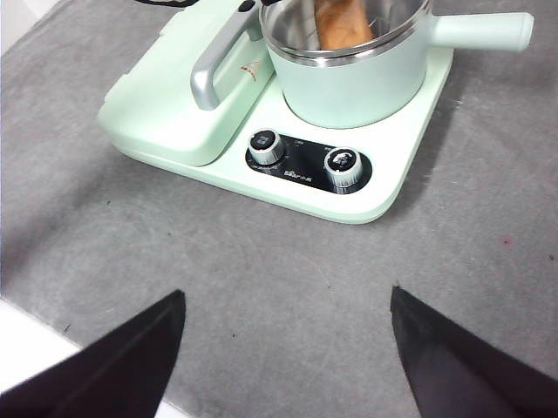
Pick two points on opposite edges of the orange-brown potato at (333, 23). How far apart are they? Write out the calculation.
True size ≈ 4.6 cm
Opposite edges: (316, 26), (365, 18)
Size in pixels = √((365 - 316)² + (26 - 18)²) = 50 px
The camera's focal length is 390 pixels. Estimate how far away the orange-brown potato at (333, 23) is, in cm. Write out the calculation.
Distance = focal length · true size / size in pixels = 390 · 4.6 / 50 = 35.9 cm
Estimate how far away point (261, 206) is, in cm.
44.5
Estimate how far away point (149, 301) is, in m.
0.417
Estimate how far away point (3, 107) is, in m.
0.683
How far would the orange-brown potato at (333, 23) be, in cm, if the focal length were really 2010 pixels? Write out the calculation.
Distance = focal length · true size / size in pixels = 2010 · 4.6 / 50 = 184.9 cm
